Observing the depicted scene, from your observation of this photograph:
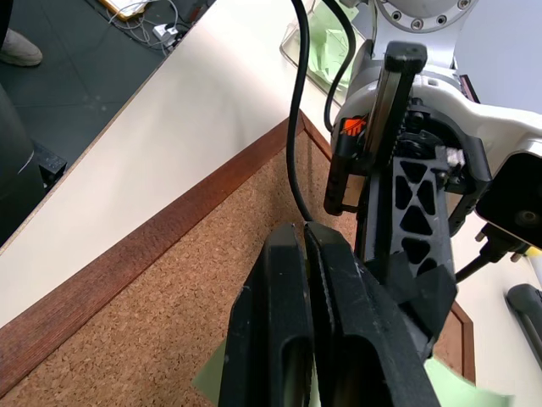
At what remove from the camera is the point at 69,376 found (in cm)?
11.6

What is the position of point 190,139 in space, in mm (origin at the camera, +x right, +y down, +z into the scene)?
(-50, -42, 219)

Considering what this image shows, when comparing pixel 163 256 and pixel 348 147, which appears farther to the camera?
pixel 163 256

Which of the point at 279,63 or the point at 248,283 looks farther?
the point at 279,63

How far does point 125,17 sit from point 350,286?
1512 mm

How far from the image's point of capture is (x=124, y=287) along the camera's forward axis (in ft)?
0.465

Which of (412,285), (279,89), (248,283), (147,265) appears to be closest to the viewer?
(248,283)

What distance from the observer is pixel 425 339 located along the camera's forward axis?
0.301 feet

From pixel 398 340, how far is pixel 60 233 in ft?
0.458

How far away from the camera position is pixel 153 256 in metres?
0.156

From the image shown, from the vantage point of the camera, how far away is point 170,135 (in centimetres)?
21.0

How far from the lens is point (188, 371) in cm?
14.3

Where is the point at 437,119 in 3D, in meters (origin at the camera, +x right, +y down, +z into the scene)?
(0.071, -0.035, 0.137)

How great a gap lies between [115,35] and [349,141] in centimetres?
138.4

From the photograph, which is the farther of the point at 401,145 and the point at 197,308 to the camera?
the point at 197,308

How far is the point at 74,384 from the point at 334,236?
10.7 cm

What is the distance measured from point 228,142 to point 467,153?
15.5 cm

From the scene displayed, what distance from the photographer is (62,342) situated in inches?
4.70

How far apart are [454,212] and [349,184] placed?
46 millimetres

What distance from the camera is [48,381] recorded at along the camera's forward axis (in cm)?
11.2

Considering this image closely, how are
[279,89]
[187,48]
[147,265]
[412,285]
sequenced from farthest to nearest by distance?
1. [279,89]
2. [187,48]
3. [147,265]
4. [412,285]

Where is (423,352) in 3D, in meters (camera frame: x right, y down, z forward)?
(0.043, 0.041, 0.089)

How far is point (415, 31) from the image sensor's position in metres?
0.186
